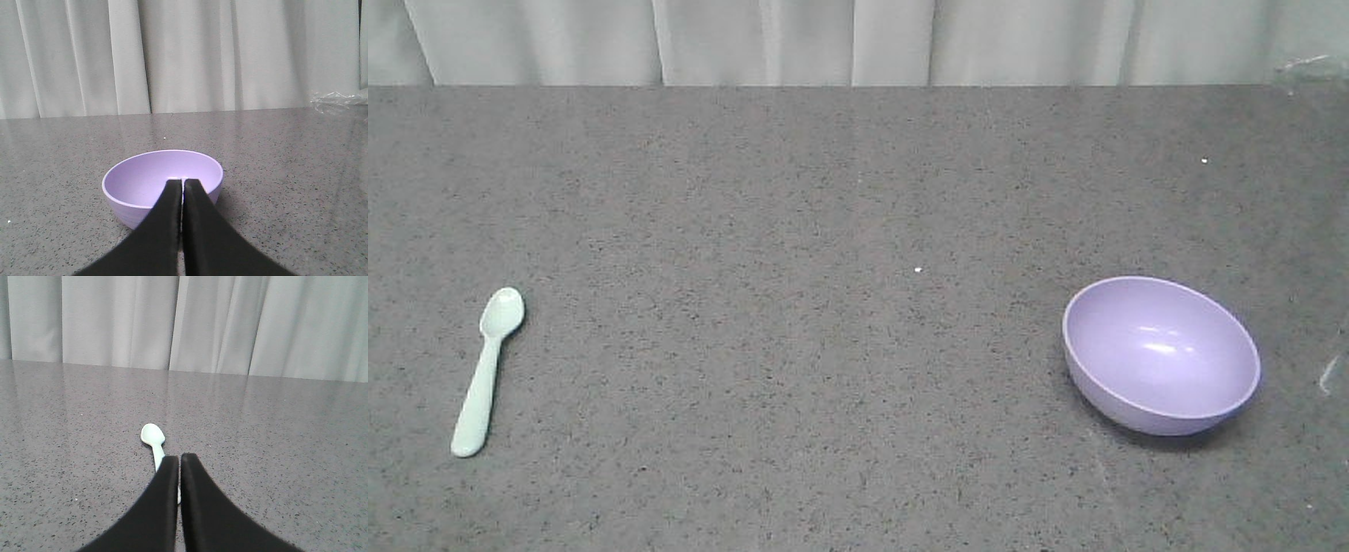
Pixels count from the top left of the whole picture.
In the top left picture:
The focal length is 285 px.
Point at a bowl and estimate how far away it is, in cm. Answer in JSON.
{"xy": [144, 177], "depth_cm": 36.4}
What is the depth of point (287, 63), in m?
0.730
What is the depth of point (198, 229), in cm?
8.0
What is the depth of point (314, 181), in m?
0.393
